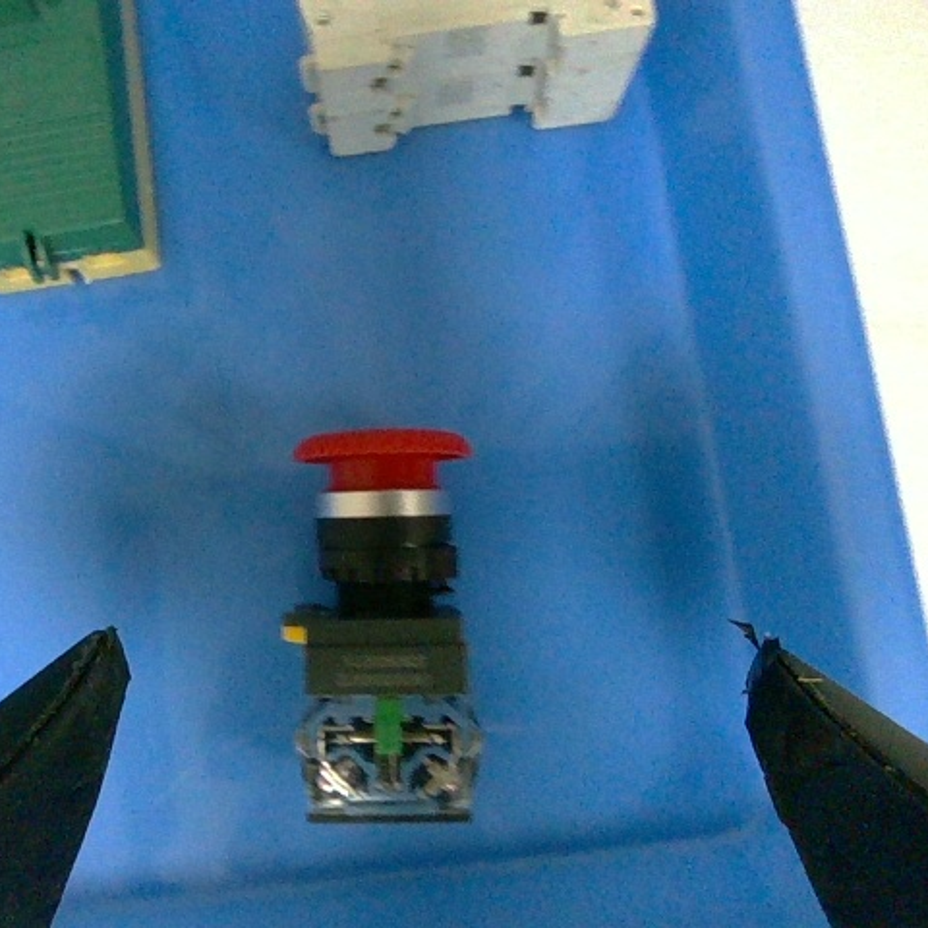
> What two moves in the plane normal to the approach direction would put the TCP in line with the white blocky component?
Right: 18 millimeters, up: 62 millimeters
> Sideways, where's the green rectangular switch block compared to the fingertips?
Left: 79 millimeters
